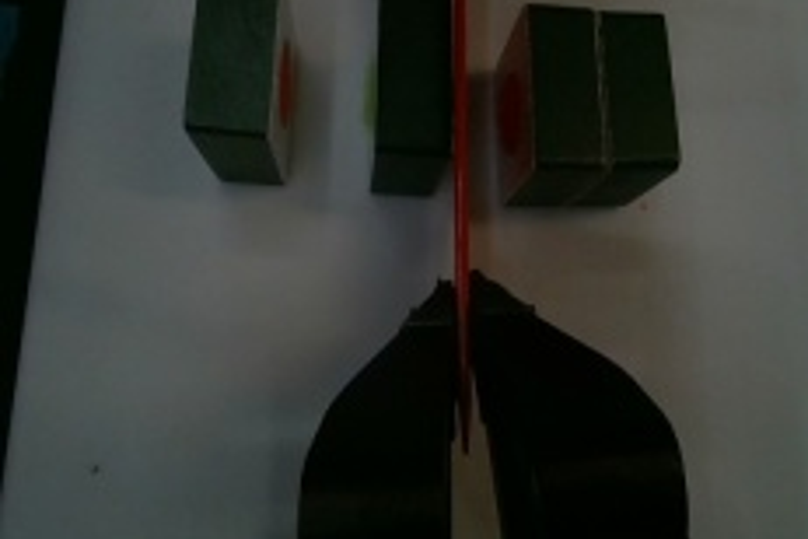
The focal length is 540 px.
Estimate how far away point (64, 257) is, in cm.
14.6
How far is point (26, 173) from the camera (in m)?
0.148
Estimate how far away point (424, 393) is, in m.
0.087
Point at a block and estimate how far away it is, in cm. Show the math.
Pixel: (410, 145)
Edge pixels: (379, 88), (449, 91)
Apparent size = √((449 − 379)² + (91 − 88)²) = 70 px
Real size ≈ 1.7 cm
Depth = focal length × real size / apparent size = 540 × 1.7 / 70 = 13.1 cm
